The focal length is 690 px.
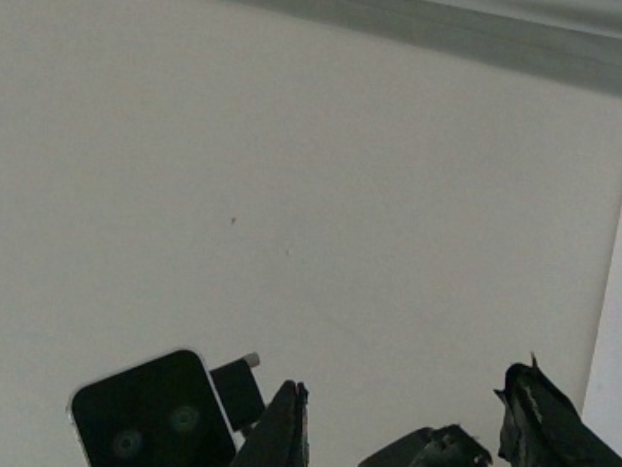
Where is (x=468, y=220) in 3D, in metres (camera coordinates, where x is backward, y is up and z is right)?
(-0.778, 0.015, 0.179)

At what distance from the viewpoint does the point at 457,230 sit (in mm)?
777

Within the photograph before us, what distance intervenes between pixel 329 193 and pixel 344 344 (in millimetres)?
171

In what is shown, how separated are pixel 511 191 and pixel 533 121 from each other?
87 millimetres

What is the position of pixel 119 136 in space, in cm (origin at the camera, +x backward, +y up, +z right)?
(-78.1, 11.0, -21.7)

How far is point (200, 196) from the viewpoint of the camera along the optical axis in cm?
77.7

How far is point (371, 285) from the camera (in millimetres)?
771

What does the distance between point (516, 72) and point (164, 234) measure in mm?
446

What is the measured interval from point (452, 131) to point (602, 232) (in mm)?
209

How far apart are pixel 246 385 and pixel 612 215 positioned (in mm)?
672

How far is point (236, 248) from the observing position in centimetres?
77.3

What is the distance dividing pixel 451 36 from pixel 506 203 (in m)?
0.204

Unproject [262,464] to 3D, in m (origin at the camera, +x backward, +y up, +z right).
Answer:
(-0.078, -0.026, -0.006)

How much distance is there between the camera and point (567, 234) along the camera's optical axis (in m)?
0.780

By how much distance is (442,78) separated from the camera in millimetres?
788

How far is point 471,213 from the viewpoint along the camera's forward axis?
0.778m

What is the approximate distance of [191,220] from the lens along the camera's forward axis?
0.775 metres

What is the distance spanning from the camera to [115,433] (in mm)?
204
